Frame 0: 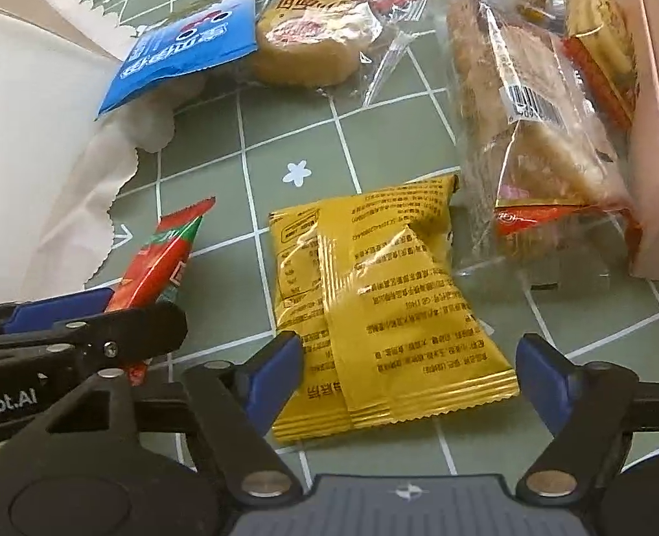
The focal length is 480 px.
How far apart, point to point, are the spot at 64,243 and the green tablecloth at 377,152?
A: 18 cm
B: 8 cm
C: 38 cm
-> A
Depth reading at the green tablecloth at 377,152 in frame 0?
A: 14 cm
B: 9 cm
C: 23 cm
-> C
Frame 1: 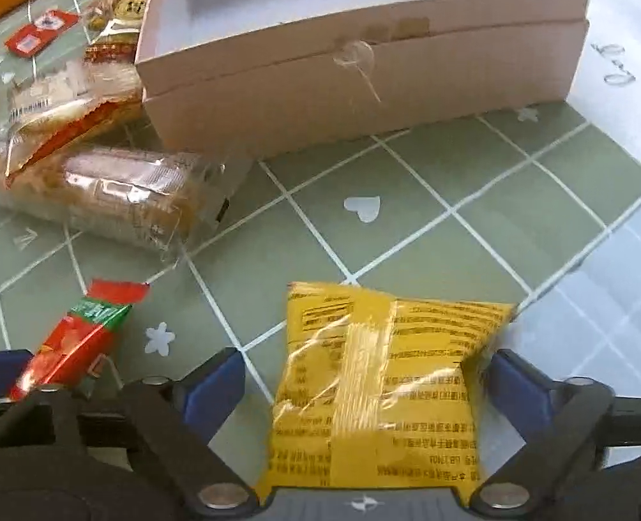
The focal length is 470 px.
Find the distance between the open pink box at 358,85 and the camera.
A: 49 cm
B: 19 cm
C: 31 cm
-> B
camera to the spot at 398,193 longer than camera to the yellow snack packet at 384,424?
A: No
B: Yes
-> B
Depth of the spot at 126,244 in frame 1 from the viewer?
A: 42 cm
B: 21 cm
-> B
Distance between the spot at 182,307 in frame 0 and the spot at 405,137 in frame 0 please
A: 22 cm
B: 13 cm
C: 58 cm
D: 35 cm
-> B
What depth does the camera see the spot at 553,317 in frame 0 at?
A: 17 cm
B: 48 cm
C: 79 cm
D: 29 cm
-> A
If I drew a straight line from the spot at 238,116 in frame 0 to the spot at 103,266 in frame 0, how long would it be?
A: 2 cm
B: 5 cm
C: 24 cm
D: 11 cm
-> D
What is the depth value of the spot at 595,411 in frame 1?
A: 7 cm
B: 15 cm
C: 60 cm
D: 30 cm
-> A
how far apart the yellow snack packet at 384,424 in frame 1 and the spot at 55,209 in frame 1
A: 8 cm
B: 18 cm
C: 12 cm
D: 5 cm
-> B
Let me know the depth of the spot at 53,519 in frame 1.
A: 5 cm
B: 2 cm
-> A
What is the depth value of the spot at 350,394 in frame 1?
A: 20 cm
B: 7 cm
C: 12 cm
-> C
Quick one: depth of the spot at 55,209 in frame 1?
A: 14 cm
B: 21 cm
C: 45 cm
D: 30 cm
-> B
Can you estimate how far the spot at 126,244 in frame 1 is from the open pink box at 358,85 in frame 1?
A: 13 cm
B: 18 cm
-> A
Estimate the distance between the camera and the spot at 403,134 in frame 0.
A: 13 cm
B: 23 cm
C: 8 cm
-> B
